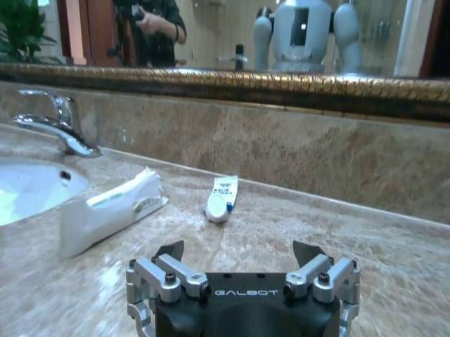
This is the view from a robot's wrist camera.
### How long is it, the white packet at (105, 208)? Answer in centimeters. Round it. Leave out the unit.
15

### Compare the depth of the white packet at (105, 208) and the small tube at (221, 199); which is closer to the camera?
white packet

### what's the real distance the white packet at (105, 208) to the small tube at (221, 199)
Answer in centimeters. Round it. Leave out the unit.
16

